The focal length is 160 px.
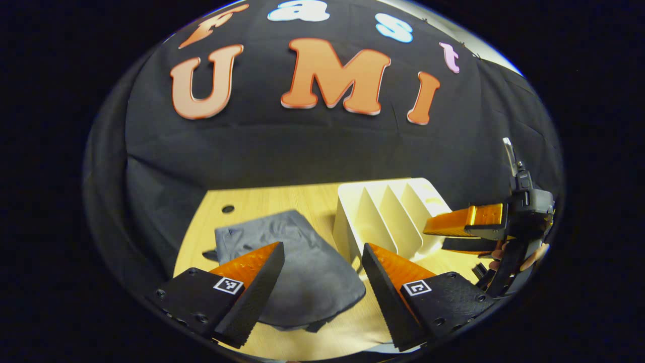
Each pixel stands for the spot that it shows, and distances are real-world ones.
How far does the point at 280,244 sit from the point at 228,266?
0.06 m

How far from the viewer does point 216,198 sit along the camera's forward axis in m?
0.64

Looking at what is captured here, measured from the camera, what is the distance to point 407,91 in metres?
0.50

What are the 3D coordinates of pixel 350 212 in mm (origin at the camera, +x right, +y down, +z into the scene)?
(91, 100, 518)

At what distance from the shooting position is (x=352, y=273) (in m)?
0.33

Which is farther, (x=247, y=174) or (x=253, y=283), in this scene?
(x=247, y=174)

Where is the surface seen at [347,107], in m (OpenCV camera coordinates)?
(0.093, -0.327, 0.527)

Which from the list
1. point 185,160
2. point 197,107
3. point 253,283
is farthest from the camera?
point 185,160

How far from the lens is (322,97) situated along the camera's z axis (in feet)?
1.58

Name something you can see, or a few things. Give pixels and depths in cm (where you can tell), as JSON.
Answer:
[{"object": "bookshelf", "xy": [388, 217]}, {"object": "wooden table", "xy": [262, 199], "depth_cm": 65.9}, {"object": "schoolbag", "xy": [297, 267], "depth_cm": 35.0}]

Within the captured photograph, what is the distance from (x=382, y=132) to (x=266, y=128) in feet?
1.58

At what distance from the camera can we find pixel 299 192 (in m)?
0.72

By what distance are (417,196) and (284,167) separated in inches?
21.01

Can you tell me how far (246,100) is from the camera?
42.8cm

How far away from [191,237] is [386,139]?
0.94m

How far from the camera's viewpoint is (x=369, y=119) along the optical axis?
0.58 m

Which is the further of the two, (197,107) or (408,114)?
(408,114)

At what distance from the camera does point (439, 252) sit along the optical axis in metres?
0.41
